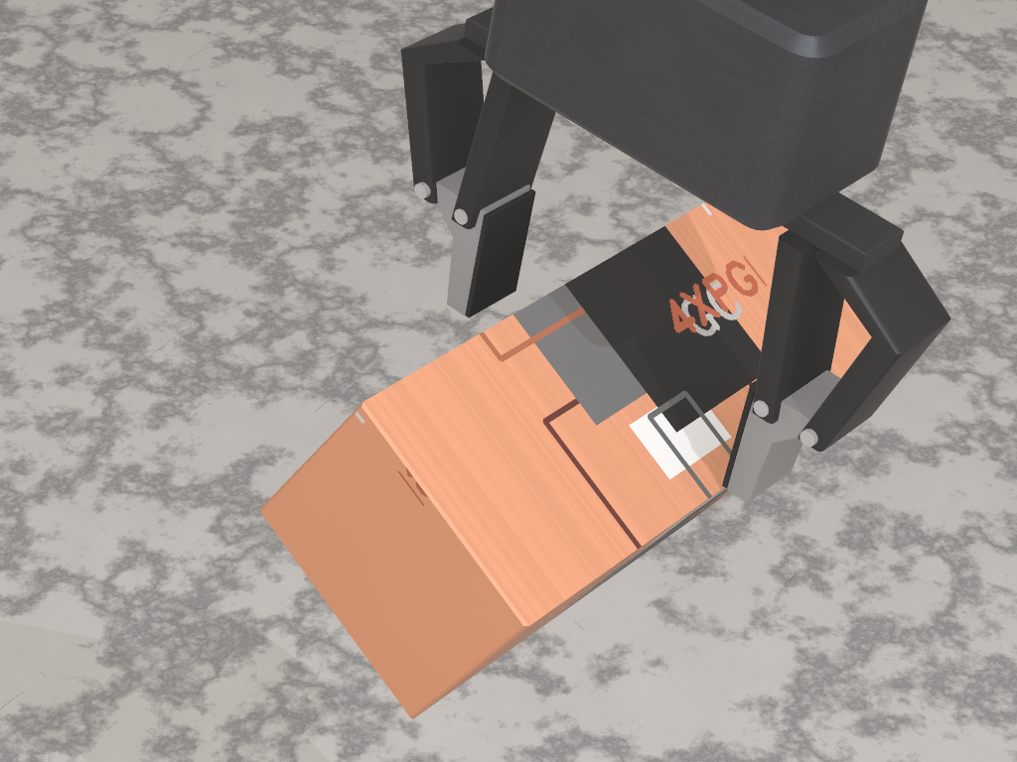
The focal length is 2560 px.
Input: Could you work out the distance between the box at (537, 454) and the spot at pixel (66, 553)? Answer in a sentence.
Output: My estimate is 123 cm.
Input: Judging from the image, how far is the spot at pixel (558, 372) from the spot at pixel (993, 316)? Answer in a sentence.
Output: My estimate is 151 cm.
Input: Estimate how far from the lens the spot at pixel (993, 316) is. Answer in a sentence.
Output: That's 213 cm.
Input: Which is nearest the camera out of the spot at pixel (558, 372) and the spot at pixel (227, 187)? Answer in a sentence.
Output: The nearer one is the spot at pixel (558, 372).
